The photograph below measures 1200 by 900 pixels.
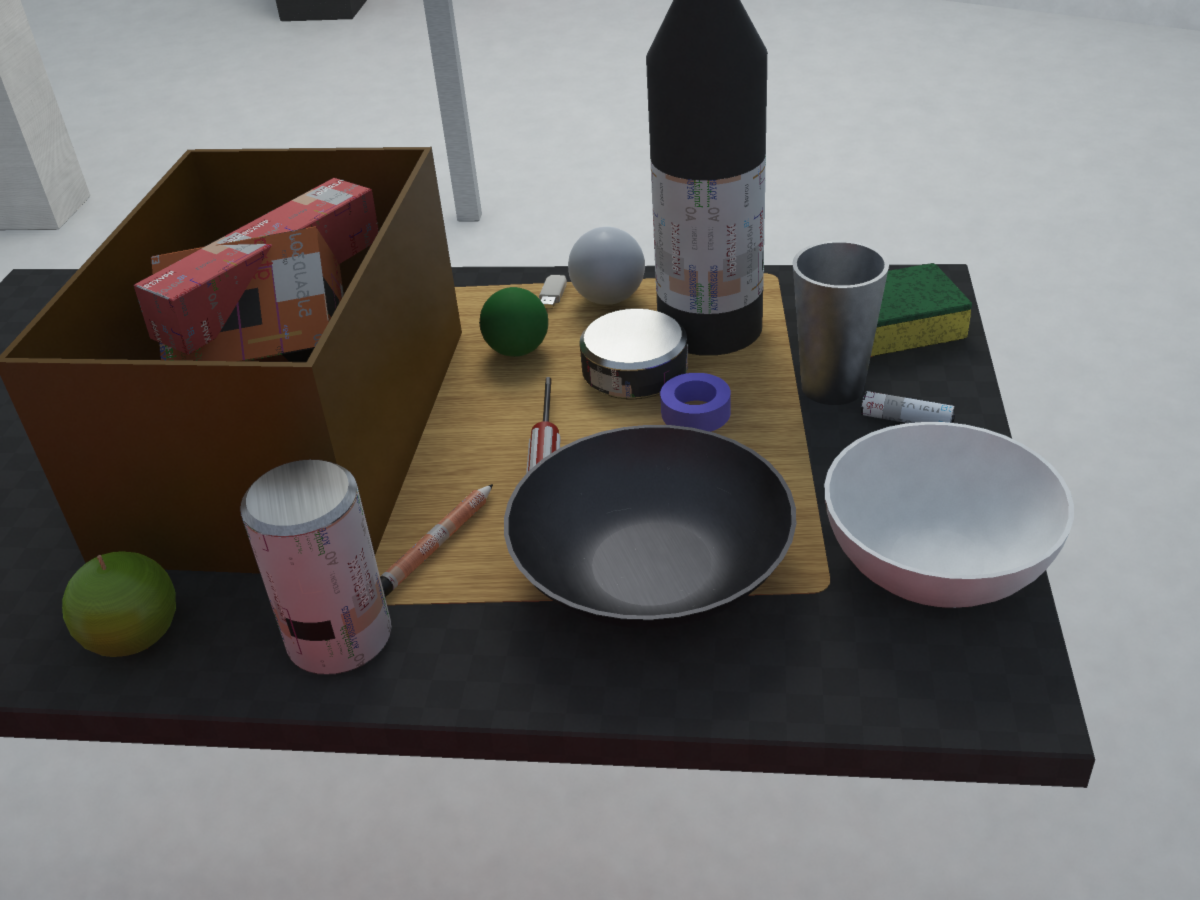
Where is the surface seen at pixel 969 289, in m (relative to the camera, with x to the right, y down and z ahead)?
(0.318, -0.138, 1.038)

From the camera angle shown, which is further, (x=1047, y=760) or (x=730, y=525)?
(x=730, y=525)

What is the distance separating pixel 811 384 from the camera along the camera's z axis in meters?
0.92

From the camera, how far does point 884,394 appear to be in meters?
0.90

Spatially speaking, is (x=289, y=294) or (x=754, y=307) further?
(x=754, y=307)

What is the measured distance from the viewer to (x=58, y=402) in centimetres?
74.1

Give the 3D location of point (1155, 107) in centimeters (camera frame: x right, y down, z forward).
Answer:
(124.9, -77.0, 271.4)

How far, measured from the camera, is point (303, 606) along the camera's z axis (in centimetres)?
69.7

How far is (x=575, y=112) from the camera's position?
9.555 feet

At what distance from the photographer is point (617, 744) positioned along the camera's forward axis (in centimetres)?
69.3

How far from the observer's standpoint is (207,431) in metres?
0.74

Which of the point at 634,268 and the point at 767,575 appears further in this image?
the point at 634,268

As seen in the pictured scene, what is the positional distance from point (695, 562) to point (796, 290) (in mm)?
225

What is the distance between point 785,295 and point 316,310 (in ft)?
1.38

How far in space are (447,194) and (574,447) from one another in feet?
6.21

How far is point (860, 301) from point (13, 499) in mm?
638

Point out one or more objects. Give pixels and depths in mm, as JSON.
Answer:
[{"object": "can", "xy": [633, 353], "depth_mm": 931}]

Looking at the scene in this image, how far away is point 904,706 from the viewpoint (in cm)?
69.2
